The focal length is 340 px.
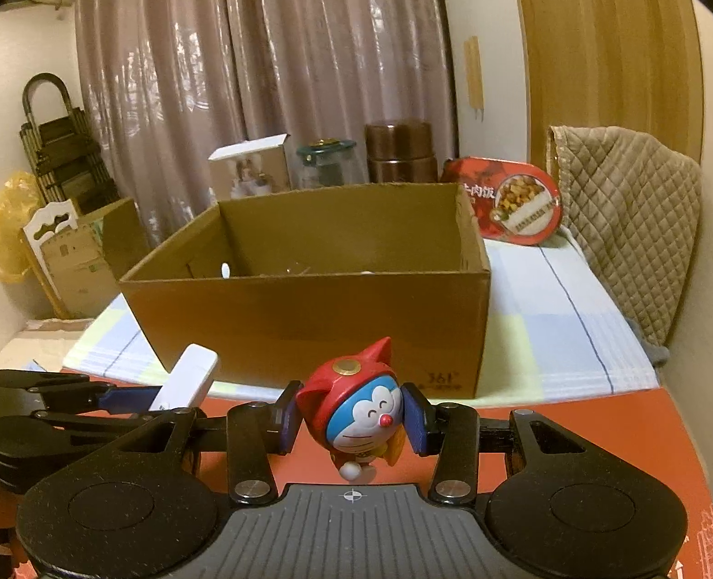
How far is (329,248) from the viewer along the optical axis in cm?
46.0

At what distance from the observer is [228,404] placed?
1.014 feet

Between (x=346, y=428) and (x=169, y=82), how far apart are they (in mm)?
1771

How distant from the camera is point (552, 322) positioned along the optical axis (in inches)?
13.62

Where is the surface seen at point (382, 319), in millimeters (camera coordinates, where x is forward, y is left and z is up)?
(244, -19, -22)

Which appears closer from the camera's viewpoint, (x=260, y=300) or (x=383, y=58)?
(x=260, y=300)

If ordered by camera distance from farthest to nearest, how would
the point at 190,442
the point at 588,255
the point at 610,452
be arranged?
the point at 588,255 > the point at 610,452 > the point at 190,442

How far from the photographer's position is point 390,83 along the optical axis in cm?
117.8

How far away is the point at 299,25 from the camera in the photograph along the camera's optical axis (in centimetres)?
112.4

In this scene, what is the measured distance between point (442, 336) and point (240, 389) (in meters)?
0.21

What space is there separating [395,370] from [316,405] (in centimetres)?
16.1

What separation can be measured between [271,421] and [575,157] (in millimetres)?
630

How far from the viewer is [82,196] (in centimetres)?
133.7

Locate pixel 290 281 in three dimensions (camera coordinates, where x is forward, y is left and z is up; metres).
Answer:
(0.237, 0.046, 0.006)

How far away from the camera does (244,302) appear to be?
0.26 m

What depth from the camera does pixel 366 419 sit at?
4.46 inches

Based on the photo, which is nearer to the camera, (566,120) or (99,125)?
(566,120)

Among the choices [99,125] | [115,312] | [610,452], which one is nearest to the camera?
[610,452]

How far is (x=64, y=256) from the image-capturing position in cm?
93.7

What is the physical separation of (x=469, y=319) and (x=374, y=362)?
0.409 ft

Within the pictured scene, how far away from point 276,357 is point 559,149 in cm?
56.0

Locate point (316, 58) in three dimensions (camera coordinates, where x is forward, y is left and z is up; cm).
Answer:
(119.2, 16.4, 97.3)

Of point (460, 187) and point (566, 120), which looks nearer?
point (460, 187)
